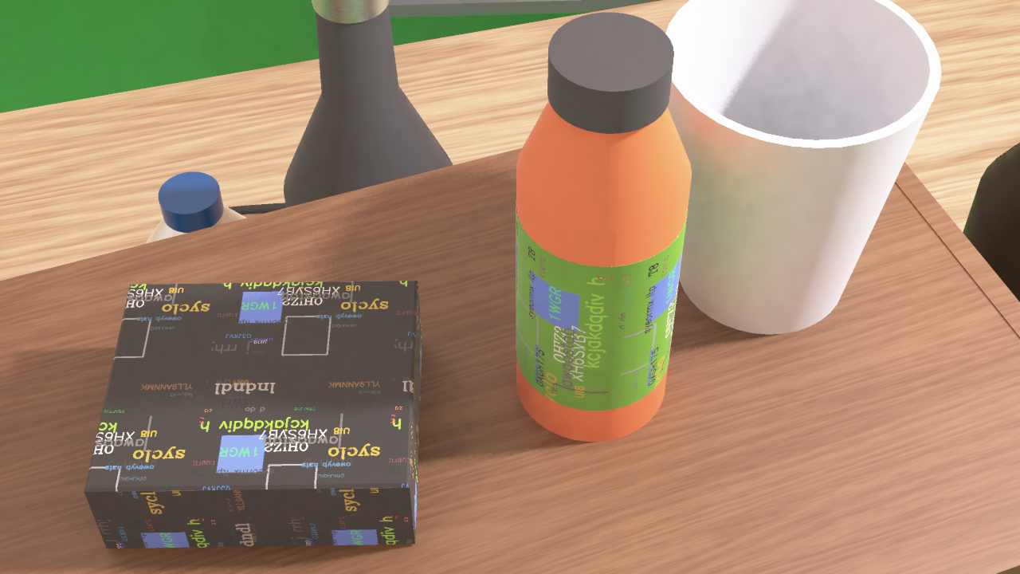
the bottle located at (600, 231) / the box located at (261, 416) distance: 108 mm
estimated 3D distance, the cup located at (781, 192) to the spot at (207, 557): 187 mm
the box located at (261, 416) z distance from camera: 388 mm
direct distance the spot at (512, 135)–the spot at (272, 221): 459 mm
